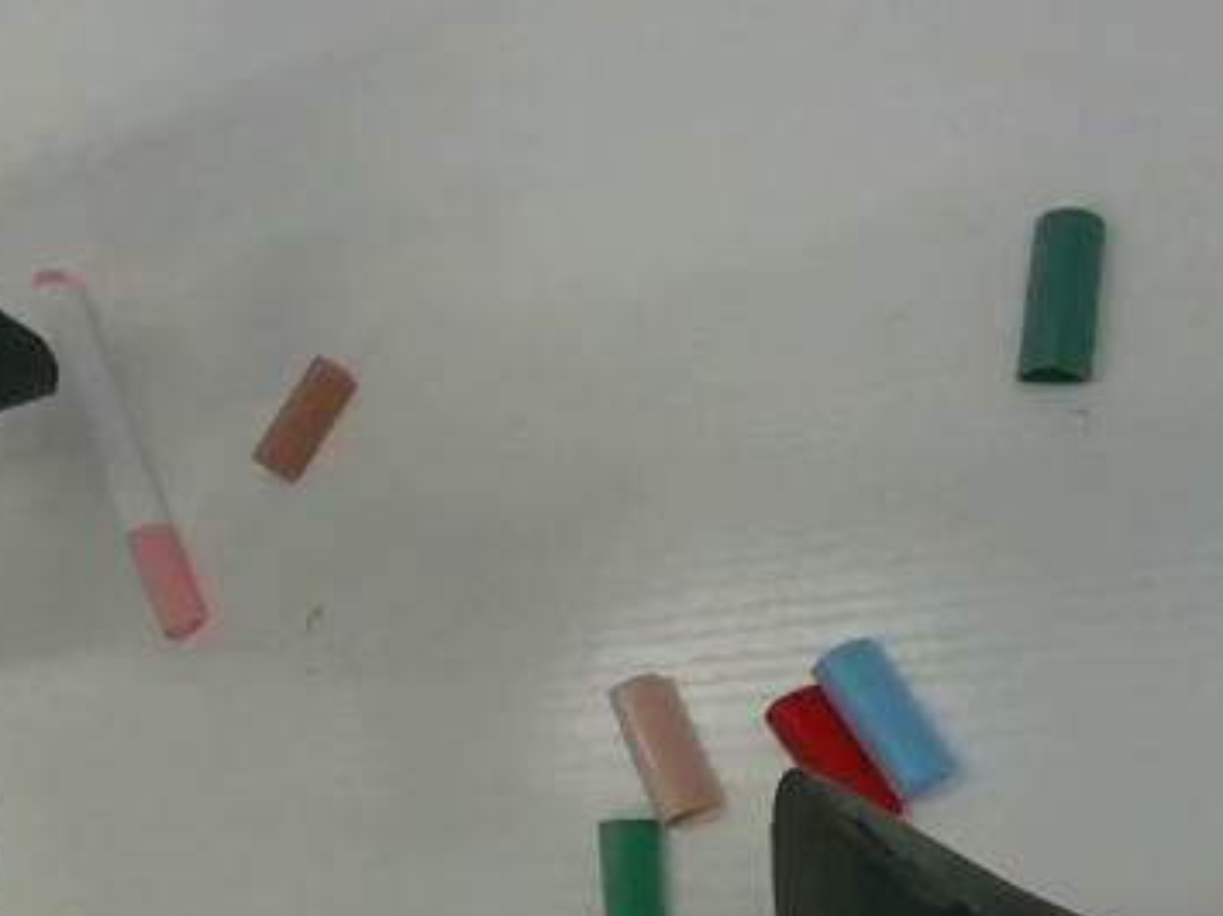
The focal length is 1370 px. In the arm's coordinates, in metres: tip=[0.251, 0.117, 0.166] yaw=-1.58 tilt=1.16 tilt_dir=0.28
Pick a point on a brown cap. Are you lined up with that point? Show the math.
Brown cap: at (680, 783)
Spot straight below the gripper: (806, 856)
Gap right in the image ≈ -0.023 m
Gap up in the image ≈ 0.015 m
Image right, in the arm's axes = (cos(yaw), sin(yaw)) = (cos(-1.58), sin(-1.58)) = (-0.009, -1.000)
Image up, in the arm's axes = (-sin(yaw), cos(yaw)) = (1.000, -0.009)
Move = gap right × image right + gap up × image up = -0.023 × (-0.009, -1.000) + 0.015 × (1.000, -0.009) = (0.015, 0.023) m
New position = tip + move = (0.251, 0.117) + (0.015, 0.023) = (0.266, 0.140) m
Distance to move = √(0.015² + 0.023²) = 0.027 m
Lined up (within 0.02 m)? 0.027 ≥ 0.02, so no
